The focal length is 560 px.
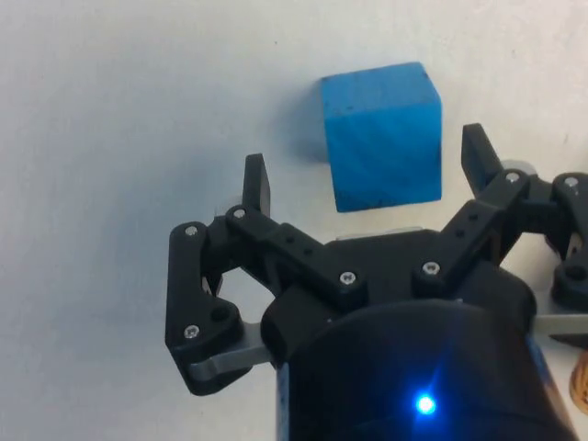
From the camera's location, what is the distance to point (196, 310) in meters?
0.150

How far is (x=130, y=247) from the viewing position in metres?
0.340

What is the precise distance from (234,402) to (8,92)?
0.264 metres

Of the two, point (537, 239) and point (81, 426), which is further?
point (81, 426)

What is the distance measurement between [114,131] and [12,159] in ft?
0.198

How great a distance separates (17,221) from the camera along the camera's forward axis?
1.082 feet

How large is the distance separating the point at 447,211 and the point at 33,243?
247 millimetres

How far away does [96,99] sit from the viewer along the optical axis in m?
0.286

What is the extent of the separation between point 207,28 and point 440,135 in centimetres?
12.0

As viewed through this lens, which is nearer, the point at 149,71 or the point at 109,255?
the point at 149,71

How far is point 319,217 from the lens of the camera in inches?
12.84

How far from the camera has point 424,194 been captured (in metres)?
0.254

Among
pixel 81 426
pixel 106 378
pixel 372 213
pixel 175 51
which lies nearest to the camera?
pixel 175 51

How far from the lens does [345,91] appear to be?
25.5 centimetres

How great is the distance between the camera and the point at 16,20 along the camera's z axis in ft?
0.866

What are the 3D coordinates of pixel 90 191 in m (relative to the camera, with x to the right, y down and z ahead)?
(-0.116, -0.022, 0.318)

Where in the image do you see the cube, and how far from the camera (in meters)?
(381, 137), 0.238 meters

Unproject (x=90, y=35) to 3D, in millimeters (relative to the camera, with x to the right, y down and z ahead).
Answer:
(-98, -93, 268)
